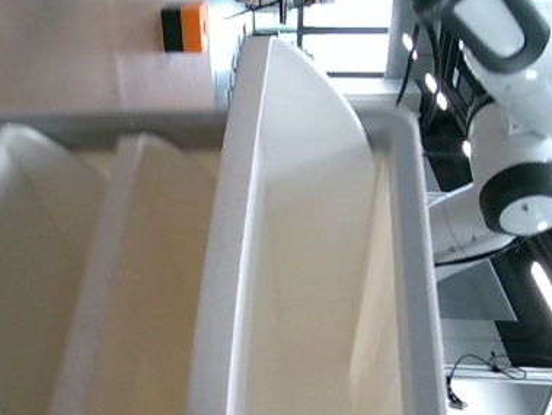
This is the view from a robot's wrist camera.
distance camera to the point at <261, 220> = 25.4 cm
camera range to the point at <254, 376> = 27.4 cm
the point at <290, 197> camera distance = 26.9 cm
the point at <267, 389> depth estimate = 30.9 cm
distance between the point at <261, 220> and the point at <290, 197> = 2.3 cm
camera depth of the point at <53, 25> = 53.1 cm
